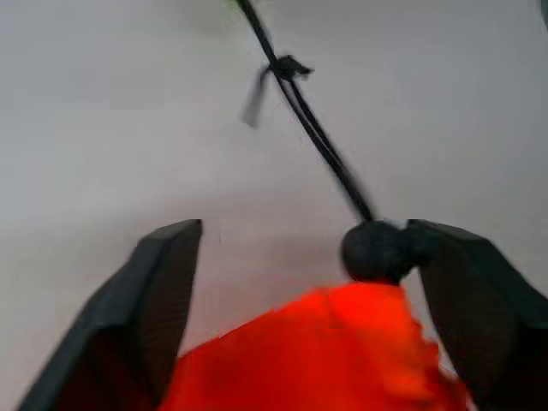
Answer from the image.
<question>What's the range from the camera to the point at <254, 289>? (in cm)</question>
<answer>11.1cm</answer>
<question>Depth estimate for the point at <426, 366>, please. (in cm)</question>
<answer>7.4cm</answer>
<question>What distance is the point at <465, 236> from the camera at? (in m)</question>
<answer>0.080m</answer>
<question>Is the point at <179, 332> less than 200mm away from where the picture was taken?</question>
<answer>Yes</answer>
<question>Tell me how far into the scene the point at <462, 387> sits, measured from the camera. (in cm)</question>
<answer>7.1cm</answer>
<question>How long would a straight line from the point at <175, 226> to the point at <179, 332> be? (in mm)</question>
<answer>27mm</answer>
